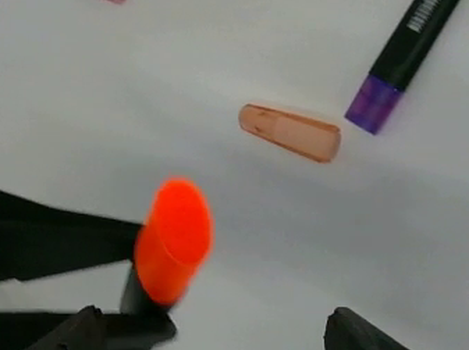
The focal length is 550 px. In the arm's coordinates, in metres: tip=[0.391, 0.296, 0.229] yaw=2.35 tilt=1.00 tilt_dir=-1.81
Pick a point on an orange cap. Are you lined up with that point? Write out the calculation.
Orange cap: pixel (173, 242)
Going straight down, the gripper lands at: (464, 252)
Error right in the picture ≈ -0.009 m
Error up in the picture ≈ 0.020 m
Picture right, in the arm's axes = (cos(yaw), sin(yaw)) = (cos(2.35), sin(2.35)) = (-0.703, 0.711)
Picture up, in the arm's axes = (-sin(yaw), cos(yaw)) = (-0.711, -0.703)
Move = error right × picture right + error up × picture up = -0.009 × (-0.703, 0.711) + 0.020 × (-0.711, -0.703) = (-0.008, -0.020) m
Goal = tip + move = (0.391, 0.296) + (-0.008, -0.020) = (0.383, 0.276) m
Length of the move = √((-0.008)² + (-0.020)²) = 0.022 m
Lined up (within 0.02 m)? 0.022 ≥ 0.02, so no
